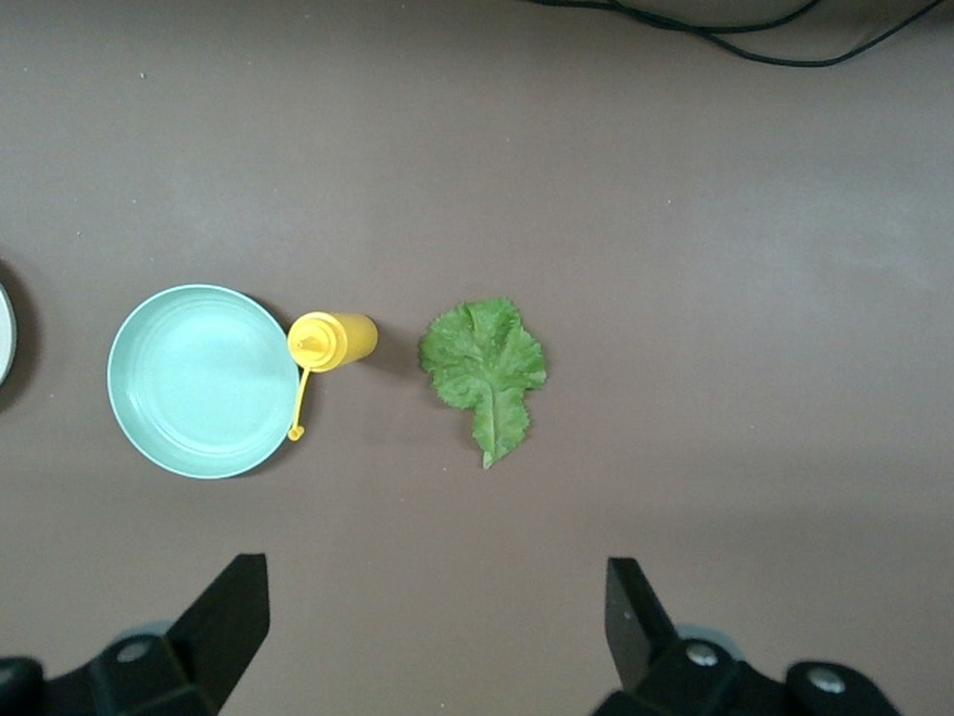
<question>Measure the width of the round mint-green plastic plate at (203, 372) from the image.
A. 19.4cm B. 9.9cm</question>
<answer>A</answer>
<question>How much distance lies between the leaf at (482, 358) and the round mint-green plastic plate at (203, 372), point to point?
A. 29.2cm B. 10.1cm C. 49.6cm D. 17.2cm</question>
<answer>A</answer>
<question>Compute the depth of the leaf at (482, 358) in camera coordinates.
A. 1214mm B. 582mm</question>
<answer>B</answer>
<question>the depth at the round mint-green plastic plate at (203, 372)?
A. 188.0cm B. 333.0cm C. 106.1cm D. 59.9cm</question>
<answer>D</answer>
